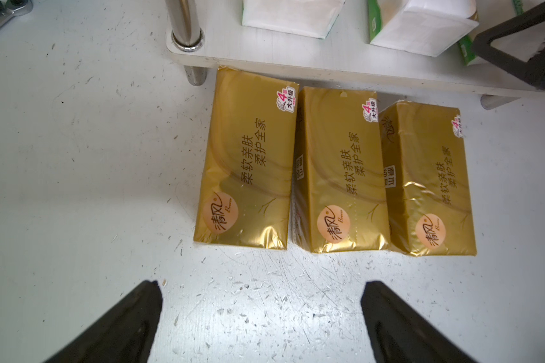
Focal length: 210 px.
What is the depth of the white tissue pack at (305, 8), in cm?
19.3
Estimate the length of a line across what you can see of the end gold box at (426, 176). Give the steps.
True size ~ 14.8 cm
Opposite edges: (419, 103), (434, 254)
Size in pixels = sqrt((434 - 419)**2 + (254 - 103)**2) = 152 px
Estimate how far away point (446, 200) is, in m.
0.219
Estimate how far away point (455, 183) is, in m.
0.225
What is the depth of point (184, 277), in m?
0.233
